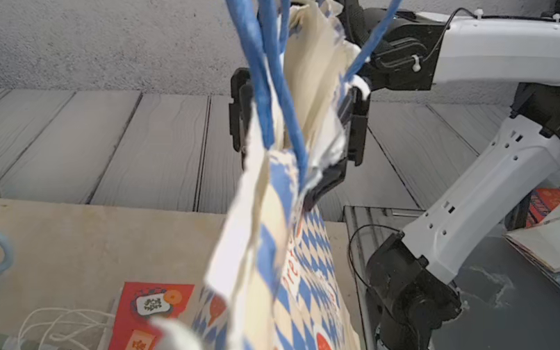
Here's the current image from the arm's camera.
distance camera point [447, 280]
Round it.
That's 23 in.

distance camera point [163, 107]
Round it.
That's 32 in.

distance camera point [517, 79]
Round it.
That's 19 in.

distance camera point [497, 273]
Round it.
That's 31 in.

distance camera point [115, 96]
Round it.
That's 32 in.

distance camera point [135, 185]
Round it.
That's 34 in.

